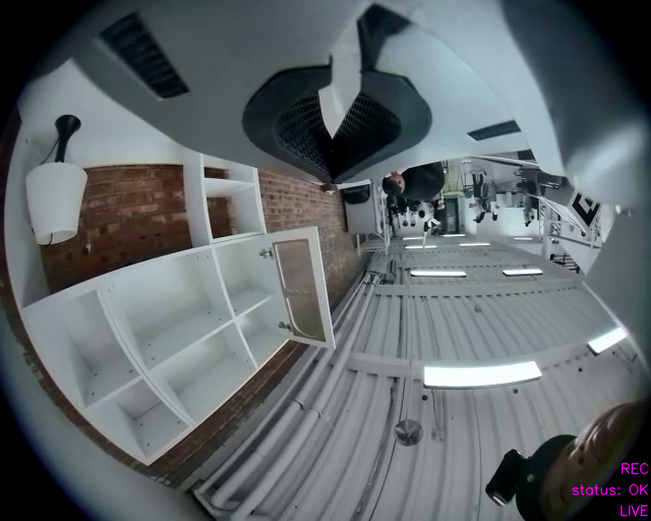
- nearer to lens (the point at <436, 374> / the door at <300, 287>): The door at <300, 287>
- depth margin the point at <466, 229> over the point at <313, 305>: 282.7 cm
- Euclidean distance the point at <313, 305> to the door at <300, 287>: 11.2 cm
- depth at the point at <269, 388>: 103.5 cm
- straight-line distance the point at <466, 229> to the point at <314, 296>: 518.3 cm
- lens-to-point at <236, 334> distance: 60.2 cm
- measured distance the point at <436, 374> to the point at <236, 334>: 151.2 cm
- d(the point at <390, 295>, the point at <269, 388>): 285.4 cm
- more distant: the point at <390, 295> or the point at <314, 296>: The point at <390, 295>
